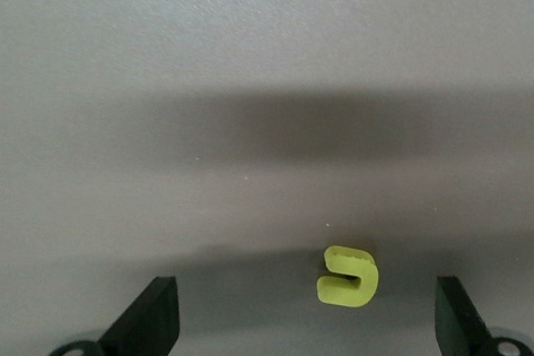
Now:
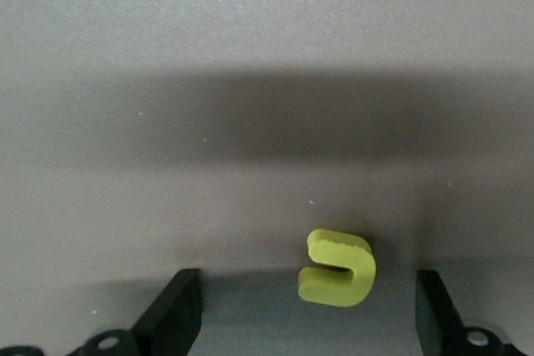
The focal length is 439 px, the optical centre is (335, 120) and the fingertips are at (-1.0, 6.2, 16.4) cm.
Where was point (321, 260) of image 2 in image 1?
[336, 270]
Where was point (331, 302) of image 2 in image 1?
[343, 303]
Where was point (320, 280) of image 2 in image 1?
[334, 286]
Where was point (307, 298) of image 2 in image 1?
[325, 301]
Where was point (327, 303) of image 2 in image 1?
[341, 304]
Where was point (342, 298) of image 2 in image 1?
[352, 300]
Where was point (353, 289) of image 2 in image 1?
[361, 293]
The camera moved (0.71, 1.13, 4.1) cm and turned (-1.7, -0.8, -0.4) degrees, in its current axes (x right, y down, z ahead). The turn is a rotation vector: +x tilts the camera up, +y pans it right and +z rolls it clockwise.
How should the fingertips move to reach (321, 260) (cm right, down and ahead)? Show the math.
Match in image 1: (336, 270)
Lens distortion: small
Corrected for the turn = (336, 270) rotated by (1.7, 0.8, 0.4) degrees = (341, 256)
Disparity in x = 341 - 321 = 20 px
Pixels from centre = 341 - 335 = 6 px
Depth = (focal length * move right - pixels from centre * move ahead) / disparity = (439 * 0.71 - 6 * 4.1) / 20 = (311.69 - 24.6) / 20 = 287.09 / 20 = 14.4 cm
Right of the camera = (x - centre x) * depth / focal length = (321 - 335) * 14.4 / 439 = -0.5 cm
Down from the camera = (y - centre y) * depth / focal length = (260 - 120) * 14.4 / 439 = 4.6 cm
Offset = (right, down, depth) - fingertips = (-0.5, 4.6, 14.4) - (-1.0, 6.2, 16.4) = (0.5, -1.6, -2.0) cm
Would closing now pinch that exact spot? no
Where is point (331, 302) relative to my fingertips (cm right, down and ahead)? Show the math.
Match in image 1: (343, 303)
Lens distortion: small
Corrected for the turn = (343, 303) rotated by (1.7, 0.8, 0.4) degrees = (348, 288)
Disparity in x = 348 - 331 = 17 px
Pixels from centre = 348 - 335 = 13 px
Depth = (focal length * move right - pixels from centre * move ahead) / disparity = (439 * 0.71 - 13 * 4.1) / 17 = (311.69 - 53.3) / 17 = 258.39 / 17 = 15.2 cm
Right of the camera = (x - centre x) * depth / focal length = (331 - 335) * 15.2 / 439 = -0.1 cm
Down from the camera = (y - centre y) * depth / focal length = (302 - 120) * 15.2 / 439 = 6.3 cm
Offset = (right, down, depth) - fingertips = (-0.1, 6.3, 15.2) - (-1.0, 6.2, 16.4) = (0.9, 0.1, -1.2) cm
Would closing now pinch that exact spot? yes
